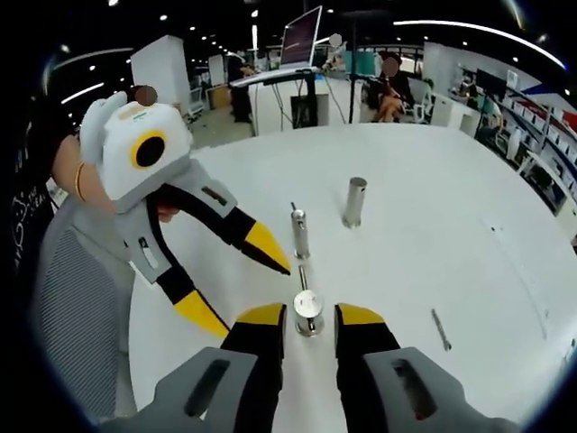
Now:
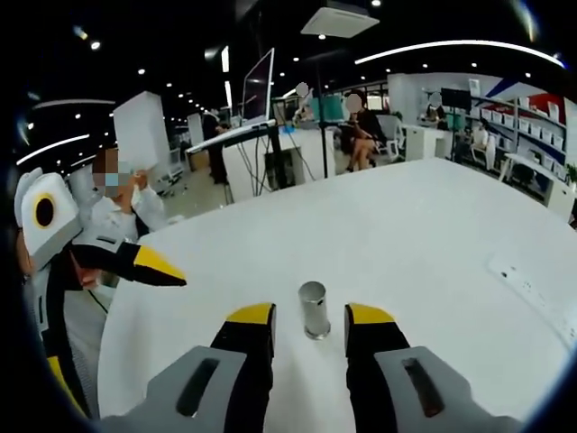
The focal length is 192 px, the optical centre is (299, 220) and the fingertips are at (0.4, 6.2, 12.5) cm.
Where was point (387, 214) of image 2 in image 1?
[404, 160]
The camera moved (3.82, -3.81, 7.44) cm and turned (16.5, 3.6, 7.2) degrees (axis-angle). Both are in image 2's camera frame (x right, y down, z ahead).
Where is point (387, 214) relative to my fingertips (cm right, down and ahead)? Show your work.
Same point in image 1: (404, 160)
Lens distortion: too large to triangulate
Depth ≈ 32.9 cm
Right of the camera ≈ 16.2 cm
Down from the camera ≈ -1.2 cm
From the fingertips = (right, down, depth) - fingertips = (16.2, -1.2, 32.9) - (0.4, 6.2, 12.5) = (15.8, -7.4, 20.4) cm
Is that point where the fingertips would close? no
